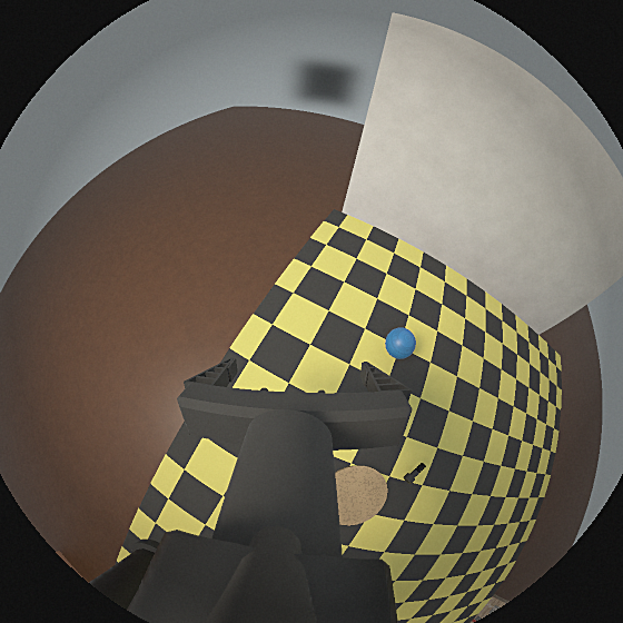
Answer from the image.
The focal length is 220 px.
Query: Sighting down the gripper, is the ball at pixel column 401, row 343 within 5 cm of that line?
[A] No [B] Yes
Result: [A] No
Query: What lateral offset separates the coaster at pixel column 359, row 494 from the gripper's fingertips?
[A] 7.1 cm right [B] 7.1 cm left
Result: [A] 7.1 cm right
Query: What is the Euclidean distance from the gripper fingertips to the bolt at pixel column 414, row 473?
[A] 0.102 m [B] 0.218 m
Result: [B] 0.218 m
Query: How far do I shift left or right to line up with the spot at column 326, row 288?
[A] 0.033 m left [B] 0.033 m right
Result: [B] 0.033 m right
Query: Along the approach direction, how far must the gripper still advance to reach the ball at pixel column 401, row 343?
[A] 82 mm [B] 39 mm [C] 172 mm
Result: [A] 82 mm
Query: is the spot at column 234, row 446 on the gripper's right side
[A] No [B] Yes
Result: [A] No
